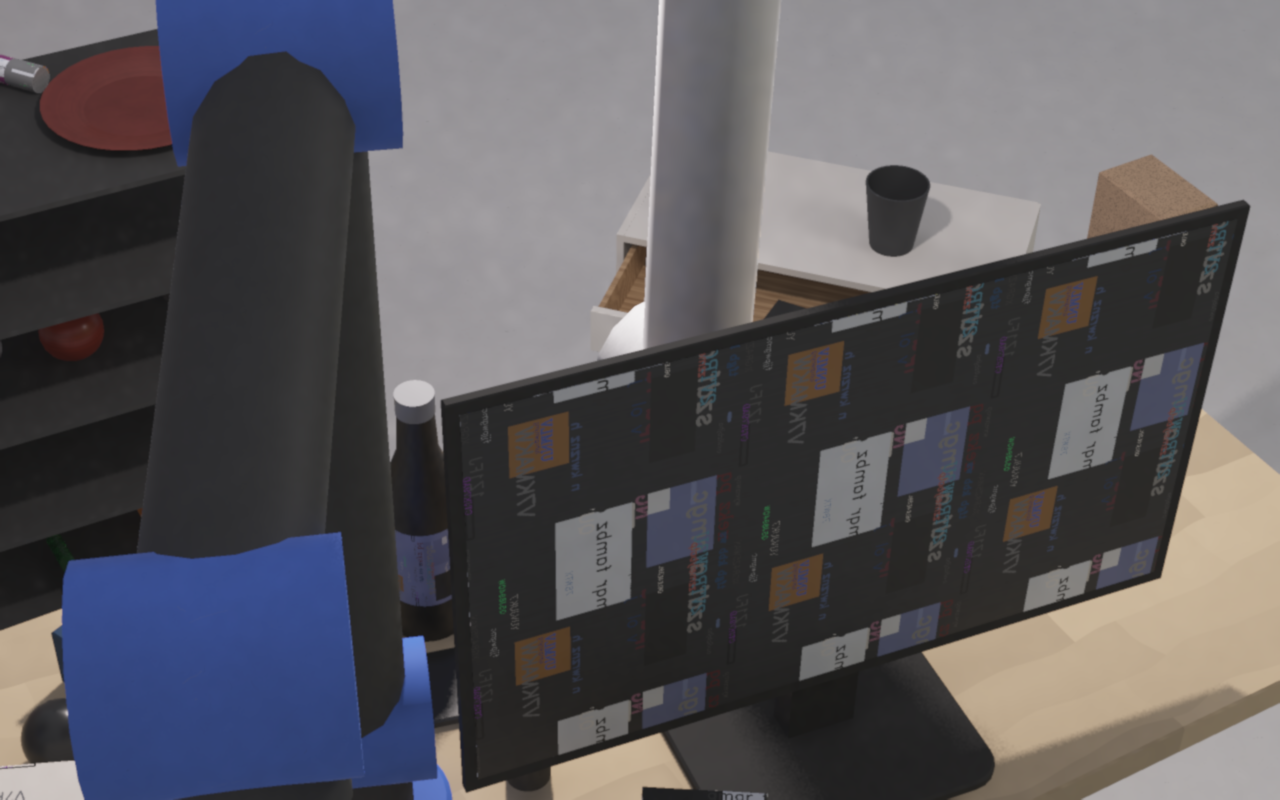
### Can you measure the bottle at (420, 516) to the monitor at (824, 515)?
It's about 0.33 m.

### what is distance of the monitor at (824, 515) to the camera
About 1.46 m from the camera.

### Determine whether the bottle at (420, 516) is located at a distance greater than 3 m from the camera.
No

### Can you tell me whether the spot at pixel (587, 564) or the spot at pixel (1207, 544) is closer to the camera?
The spot at pixel (587, 564) is nearer the lens.

